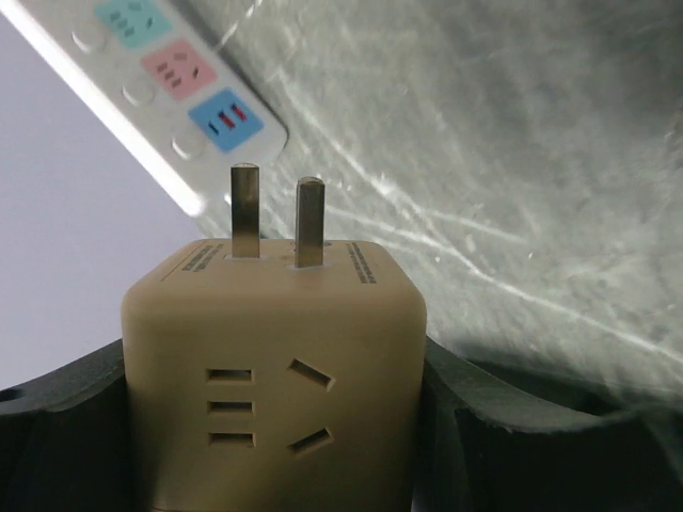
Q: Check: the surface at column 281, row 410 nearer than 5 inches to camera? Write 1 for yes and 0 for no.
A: 1
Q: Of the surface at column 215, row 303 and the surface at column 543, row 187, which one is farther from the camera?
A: surface at column 543, row 187
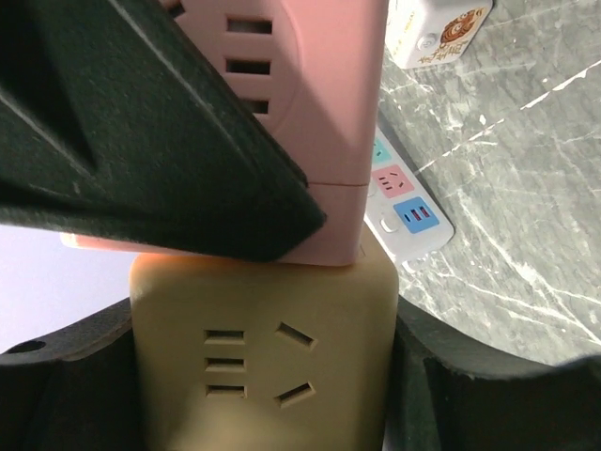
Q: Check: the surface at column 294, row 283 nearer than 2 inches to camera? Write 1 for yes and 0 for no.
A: 0
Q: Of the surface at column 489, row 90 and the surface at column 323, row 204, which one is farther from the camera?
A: surface at column 489, row 90
